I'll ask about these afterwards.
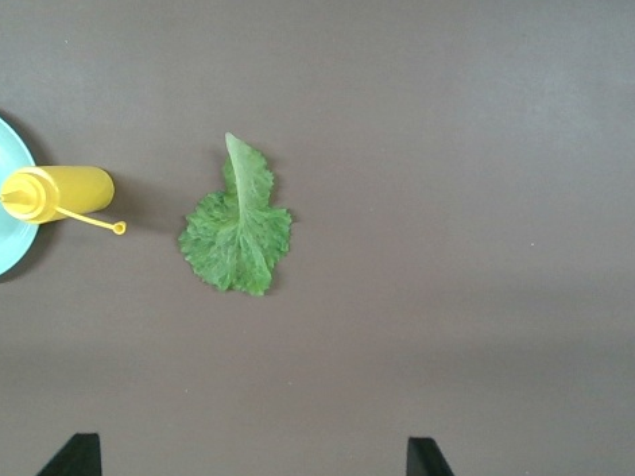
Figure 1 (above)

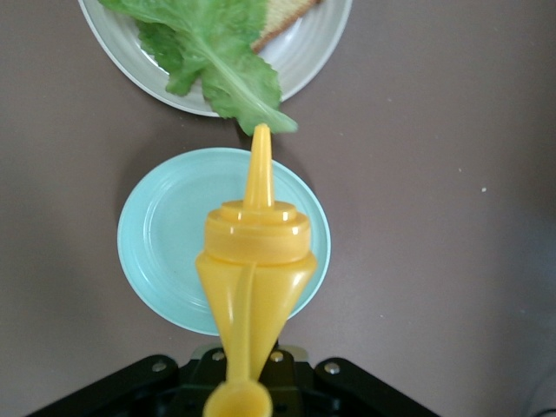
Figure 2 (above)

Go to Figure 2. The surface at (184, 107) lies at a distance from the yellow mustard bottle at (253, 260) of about 8 in.
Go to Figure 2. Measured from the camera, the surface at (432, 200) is 13 in away.
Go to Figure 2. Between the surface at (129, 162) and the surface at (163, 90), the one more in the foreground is the surface at (163, 90).
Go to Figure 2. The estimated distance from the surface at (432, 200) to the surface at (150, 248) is 11 in.
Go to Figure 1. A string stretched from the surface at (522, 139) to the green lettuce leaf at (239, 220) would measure 12 in.
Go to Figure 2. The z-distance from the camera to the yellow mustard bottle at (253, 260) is 4 in.
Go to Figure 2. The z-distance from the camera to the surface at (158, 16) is 9 in.
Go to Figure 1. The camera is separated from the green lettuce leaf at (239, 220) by 22 in.
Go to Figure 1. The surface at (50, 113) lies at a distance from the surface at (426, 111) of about 16 in.
